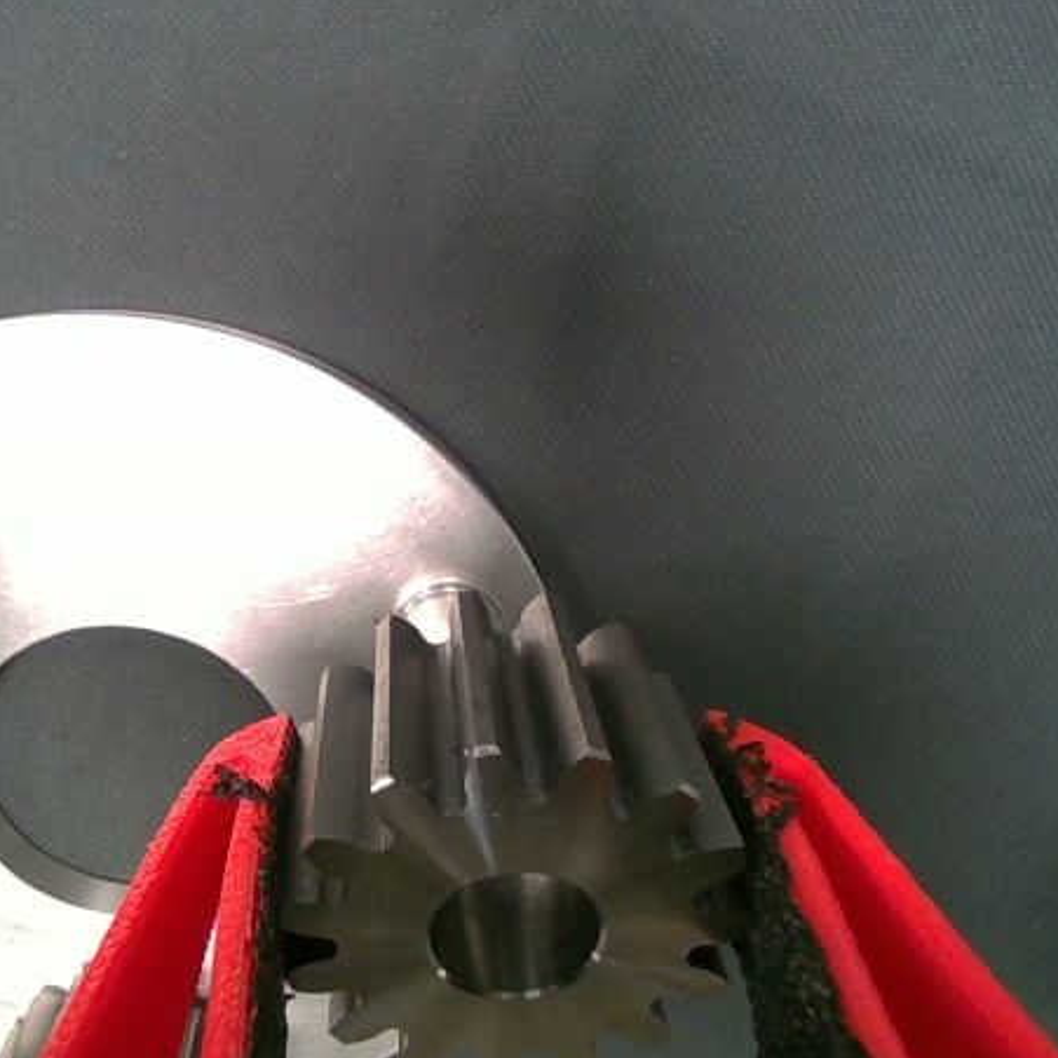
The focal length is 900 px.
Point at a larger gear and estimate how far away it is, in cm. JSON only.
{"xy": [519, 838], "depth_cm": 7.4}
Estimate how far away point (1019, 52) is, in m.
0.121
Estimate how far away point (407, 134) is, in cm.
11.9
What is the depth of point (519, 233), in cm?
12.4
